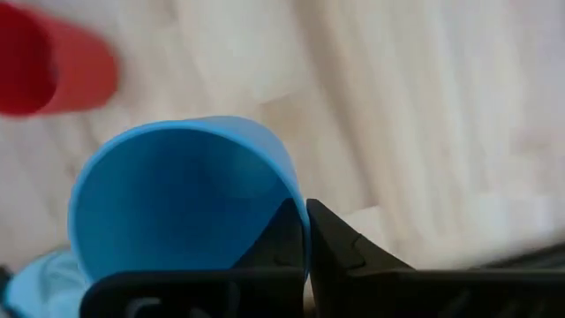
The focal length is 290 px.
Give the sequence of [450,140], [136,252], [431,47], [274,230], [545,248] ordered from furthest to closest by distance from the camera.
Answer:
[545,248]
[450,140]
[431,47]
[136,252]
[274,230]

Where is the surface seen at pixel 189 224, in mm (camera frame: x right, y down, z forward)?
(-47, 33, 147)

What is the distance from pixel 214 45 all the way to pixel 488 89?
29.4cm

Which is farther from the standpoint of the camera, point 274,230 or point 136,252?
point 136,252

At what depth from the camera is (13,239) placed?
343 millimetres

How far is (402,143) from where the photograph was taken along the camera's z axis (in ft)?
1.042

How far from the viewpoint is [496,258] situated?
0.350 meters

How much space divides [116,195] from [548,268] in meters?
0.453

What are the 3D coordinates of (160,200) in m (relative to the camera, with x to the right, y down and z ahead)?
(-0.057, 0.019, 0.136)

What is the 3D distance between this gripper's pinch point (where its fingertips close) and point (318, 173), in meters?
0.218

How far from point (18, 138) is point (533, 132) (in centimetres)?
57.2

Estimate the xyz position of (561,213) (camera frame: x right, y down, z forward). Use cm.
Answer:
(33.2, 6.2, 33.6)

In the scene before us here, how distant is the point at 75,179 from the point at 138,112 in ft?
0.364

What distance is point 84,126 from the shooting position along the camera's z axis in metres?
0.313

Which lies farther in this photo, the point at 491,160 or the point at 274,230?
the point at 491,160

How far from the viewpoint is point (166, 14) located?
0.287m

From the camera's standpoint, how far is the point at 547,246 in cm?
34.4

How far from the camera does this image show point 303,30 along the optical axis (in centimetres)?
29.1

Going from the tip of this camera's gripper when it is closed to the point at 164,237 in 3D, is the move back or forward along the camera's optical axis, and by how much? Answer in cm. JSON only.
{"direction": "forward", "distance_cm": 2.1}

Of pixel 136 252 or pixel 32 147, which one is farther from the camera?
pixel 32 147

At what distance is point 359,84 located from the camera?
303mm

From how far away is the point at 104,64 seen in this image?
26.7 centimetres

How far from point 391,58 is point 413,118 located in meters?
0.069

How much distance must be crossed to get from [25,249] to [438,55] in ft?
1.721

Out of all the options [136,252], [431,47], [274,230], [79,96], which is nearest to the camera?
[274,230]

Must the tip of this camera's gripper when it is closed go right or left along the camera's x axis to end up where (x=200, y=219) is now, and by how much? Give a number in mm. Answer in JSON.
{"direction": "left", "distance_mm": 53}

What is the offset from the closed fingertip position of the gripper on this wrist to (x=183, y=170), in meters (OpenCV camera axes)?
(-0.062, -0.013, 0.045)
